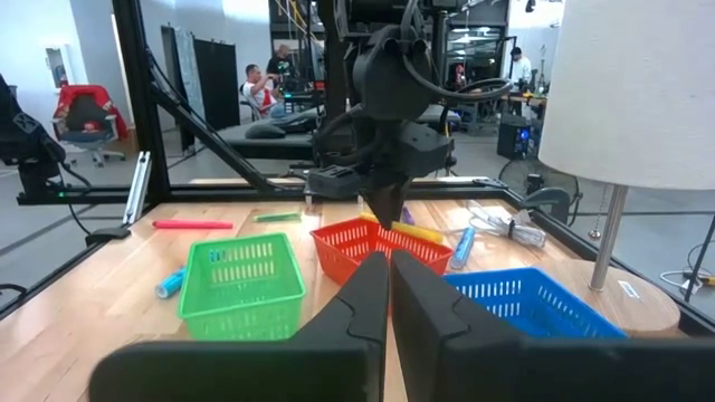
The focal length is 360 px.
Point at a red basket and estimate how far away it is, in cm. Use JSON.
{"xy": [353, 238], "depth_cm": 50.9}
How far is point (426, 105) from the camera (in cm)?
31.9
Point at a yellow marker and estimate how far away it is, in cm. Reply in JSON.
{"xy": [413, 230], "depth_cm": 47.3}
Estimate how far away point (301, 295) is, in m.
0.329
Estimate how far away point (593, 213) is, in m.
3.112
